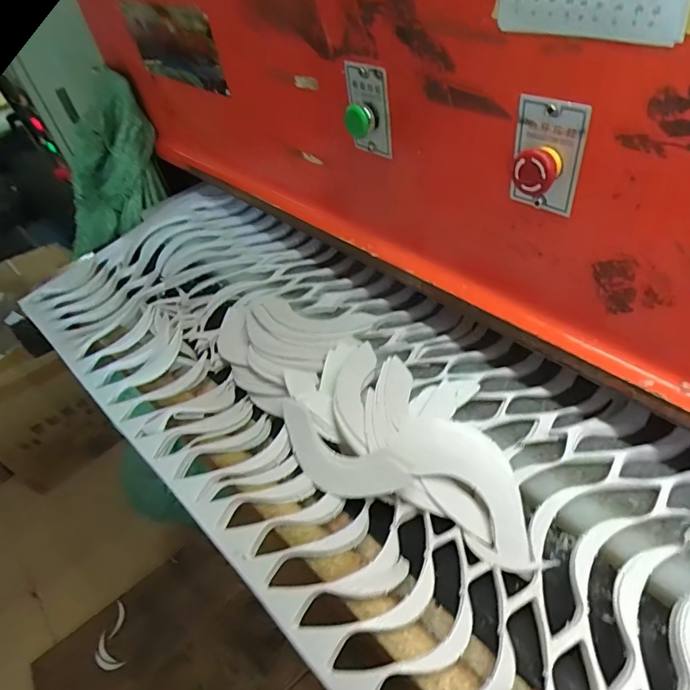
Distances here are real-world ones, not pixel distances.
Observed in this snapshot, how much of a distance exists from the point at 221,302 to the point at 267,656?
94.3 cm

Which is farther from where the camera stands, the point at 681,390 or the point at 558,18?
the point at 681,390

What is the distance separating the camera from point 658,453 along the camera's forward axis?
467mm

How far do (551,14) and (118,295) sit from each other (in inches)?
27.76

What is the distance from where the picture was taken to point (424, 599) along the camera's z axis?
398mm

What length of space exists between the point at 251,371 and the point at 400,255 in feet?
0.804

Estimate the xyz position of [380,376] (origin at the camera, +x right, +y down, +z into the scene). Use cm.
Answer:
(4.1, 3.6, 54.9)

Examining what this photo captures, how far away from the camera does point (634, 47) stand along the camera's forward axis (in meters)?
0.316

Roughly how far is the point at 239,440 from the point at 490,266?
13.24 inches

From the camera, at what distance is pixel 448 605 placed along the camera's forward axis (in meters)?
0.427

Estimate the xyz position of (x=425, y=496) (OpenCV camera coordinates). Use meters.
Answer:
(0.081, 0.152, 0.477)

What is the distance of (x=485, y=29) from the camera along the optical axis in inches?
15.01

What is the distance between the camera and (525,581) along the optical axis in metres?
0.423

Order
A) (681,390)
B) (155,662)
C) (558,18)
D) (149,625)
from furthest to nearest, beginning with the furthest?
1. (149,625)
2. (155,662)
3. (681,390)
4. (558,18)

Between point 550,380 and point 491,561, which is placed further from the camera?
point 550,380

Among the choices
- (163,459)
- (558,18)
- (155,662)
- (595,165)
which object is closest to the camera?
(558,18)

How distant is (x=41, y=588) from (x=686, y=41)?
1813mm

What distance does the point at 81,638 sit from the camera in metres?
1.220

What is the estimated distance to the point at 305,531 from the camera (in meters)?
0.465

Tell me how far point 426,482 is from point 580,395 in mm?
211

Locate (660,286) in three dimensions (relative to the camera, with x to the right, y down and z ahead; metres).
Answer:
(0.259, -0.048, 0.391)

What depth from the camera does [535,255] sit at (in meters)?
0.466

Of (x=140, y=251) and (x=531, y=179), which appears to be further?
(x=140, y=251)
